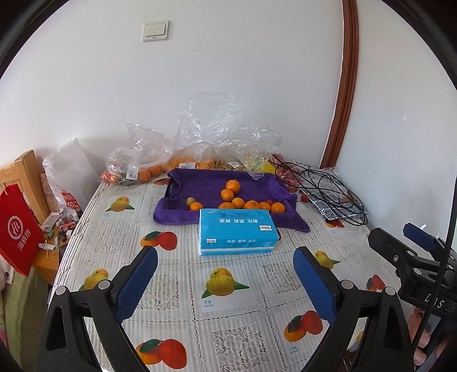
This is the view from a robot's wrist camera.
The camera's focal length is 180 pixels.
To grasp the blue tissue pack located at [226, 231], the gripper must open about 92 mm.
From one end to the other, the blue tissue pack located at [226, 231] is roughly 155 mm.
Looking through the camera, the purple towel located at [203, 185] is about 543 mm away.
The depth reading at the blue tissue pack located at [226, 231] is 325 mm.
